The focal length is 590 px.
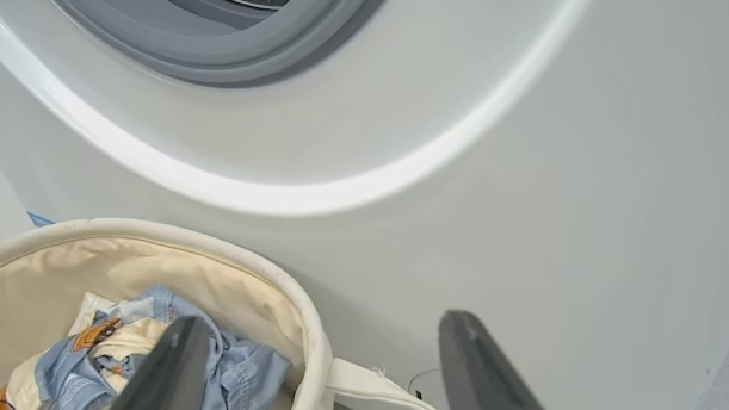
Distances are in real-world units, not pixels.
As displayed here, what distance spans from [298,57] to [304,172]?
0.07m

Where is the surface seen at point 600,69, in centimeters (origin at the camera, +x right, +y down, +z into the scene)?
(8.0, -4.6, 21.2)

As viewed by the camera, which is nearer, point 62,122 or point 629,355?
point 629,355

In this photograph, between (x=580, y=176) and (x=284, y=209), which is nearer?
(x=580, y=176)

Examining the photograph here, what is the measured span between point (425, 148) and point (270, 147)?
0.11 metres

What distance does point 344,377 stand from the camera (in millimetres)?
318

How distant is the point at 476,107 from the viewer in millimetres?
258

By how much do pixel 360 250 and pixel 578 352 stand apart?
125 mm

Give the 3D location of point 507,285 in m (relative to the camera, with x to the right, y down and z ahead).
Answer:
(0.070, 0.040, 0.294)

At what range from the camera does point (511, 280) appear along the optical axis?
0.29 metres

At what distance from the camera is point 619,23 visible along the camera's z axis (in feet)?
0.66

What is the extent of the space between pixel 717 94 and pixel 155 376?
0.634 feet

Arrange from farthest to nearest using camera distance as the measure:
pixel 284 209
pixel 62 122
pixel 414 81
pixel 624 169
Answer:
pixel 62 122, pixel 284 209, pixel 414 81, pixel 624 169

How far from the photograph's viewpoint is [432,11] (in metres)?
0.25

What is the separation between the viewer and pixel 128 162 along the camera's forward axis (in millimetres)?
405

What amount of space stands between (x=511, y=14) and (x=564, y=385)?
196 millimetres

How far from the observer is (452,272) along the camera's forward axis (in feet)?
1.01

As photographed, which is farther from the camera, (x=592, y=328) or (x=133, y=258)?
(x=133, y=258)

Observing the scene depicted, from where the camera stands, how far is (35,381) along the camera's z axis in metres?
0.29

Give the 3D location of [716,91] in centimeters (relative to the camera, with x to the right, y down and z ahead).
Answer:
(11.2, -3.6, 19.8)

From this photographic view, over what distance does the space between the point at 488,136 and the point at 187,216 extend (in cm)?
23.9

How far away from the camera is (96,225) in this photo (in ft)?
1.39

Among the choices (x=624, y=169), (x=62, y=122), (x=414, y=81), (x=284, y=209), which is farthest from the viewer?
(x=62, y=122)
